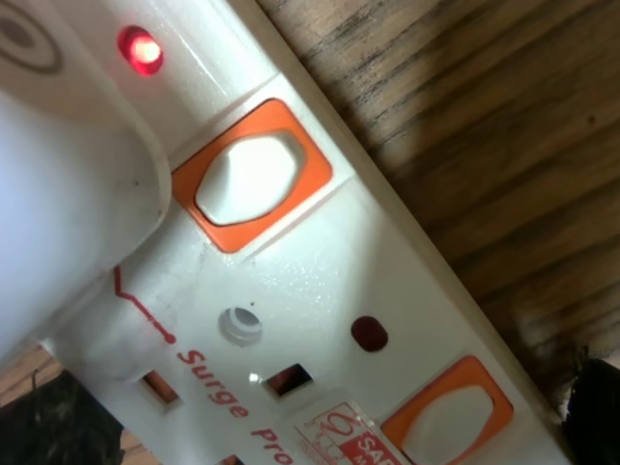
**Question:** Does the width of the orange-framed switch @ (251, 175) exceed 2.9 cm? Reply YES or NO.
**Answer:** NO

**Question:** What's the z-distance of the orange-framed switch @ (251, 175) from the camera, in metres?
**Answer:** 0.07 m.

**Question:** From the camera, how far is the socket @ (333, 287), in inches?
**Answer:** That's 3 in.

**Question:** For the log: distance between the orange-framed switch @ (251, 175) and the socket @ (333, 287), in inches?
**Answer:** ~1 in

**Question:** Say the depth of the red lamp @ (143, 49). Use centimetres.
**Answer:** I'd say 6 cm.

